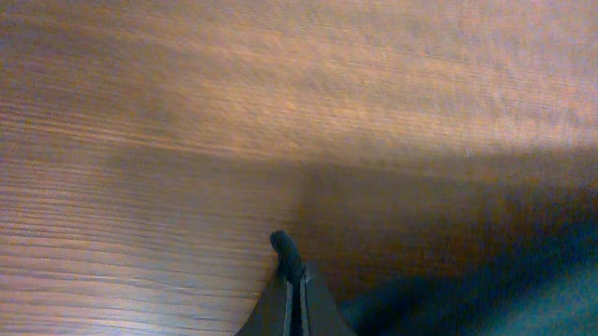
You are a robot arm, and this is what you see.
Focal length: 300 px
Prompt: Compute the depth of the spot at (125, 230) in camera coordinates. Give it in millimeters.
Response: 162

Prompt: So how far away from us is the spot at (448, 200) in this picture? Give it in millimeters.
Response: 171

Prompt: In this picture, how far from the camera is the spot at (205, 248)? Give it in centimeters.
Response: 16.4

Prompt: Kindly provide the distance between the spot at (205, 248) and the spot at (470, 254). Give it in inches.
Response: 5.9

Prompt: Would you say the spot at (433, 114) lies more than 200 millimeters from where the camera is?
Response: no

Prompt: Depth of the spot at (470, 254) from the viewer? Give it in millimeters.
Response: 172

